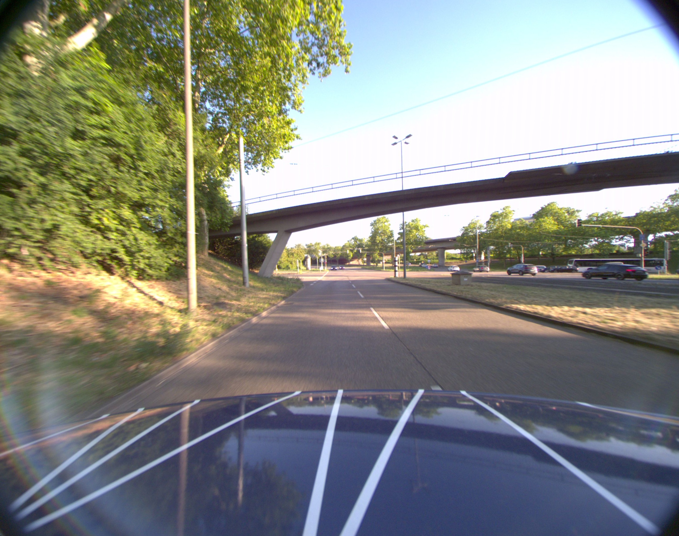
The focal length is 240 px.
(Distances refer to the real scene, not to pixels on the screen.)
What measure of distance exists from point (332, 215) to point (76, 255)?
47.1 ft

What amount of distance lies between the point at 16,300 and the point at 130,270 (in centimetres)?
258

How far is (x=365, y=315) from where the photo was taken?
8384mm

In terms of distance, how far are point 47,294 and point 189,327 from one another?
3.18 meters

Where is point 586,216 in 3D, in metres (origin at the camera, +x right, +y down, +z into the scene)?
(68.71, -15.20, 66.71)

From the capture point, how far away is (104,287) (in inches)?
266

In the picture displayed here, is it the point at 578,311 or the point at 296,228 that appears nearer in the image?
the point at 578,311

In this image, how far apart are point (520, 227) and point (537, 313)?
238 feet

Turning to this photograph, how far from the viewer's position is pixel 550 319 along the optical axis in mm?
6399

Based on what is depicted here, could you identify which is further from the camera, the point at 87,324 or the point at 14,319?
the point at 87,324

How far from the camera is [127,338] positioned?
505 cm

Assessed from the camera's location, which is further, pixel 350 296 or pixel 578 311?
pixel 350 296

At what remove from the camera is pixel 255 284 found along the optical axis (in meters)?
15.6

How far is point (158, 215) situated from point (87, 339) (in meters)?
4.45

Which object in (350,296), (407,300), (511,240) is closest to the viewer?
(407,300)

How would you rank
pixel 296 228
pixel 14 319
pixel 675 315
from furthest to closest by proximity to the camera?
pixel 296 228 > pixel 675 315 > pixel 14 319

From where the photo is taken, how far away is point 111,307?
6.02 meters

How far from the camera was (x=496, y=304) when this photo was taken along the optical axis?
9076 mm

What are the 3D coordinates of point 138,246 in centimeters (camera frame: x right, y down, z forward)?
(-694, -82, 816)

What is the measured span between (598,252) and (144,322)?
270 feet

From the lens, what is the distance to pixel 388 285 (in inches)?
831

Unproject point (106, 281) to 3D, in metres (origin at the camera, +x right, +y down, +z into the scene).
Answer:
(-7.01, 0.32, 7.14)

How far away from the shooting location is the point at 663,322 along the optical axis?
598cm
